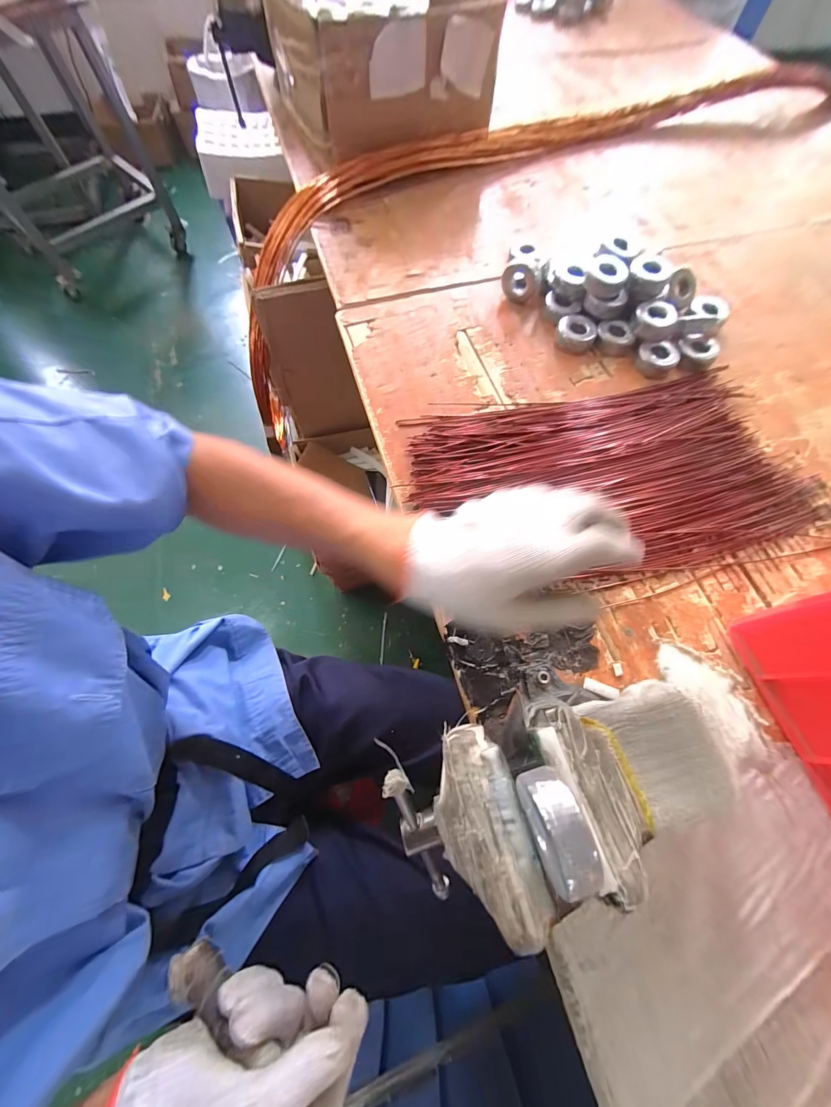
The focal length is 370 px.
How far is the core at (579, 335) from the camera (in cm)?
50.7
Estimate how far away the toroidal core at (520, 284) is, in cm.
53.4
